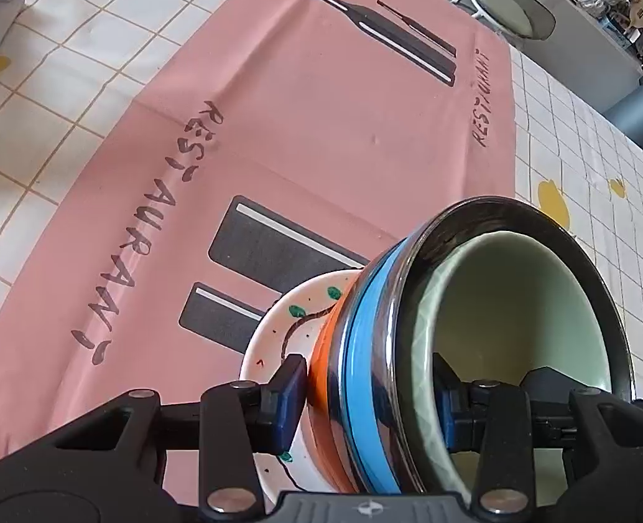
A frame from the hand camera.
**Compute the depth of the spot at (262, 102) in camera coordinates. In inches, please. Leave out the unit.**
11.2

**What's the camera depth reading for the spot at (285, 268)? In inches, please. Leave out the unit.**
9.6

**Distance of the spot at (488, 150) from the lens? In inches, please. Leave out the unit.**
14.8

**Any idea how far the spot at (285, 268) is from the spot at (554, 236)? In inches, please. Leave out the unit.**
5.4

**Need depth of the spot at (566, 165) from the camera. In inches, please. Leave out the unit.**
17.1

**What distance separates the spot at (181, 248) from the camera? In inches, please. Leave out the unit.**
8.8

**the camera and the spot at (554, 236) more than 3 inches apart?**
Yes

